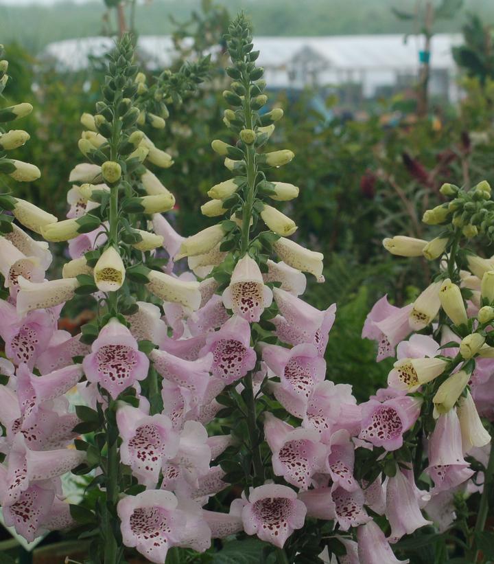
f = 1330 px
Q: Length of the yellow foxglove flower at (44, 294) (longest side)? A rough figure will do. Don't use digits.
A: Thirty-eight millimetres
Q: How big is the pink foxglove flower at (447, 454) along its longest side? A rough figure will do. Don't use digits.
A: Forty-nine millimetres
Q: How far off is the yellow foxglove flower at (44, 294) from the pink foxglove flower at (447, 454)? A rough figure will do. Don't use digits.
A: Two hundred seventy-seven millimetres
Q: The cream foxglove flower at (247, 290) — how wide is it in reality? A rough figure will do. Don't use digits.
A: Twenty-nine millimetres
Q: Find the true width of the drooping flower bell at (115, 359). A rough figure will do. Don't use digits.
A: Thirty-eight millimetres
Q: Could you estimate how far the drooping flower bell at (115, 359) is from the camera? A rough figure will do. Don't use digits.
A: Seven hundred seventy-six millimetres
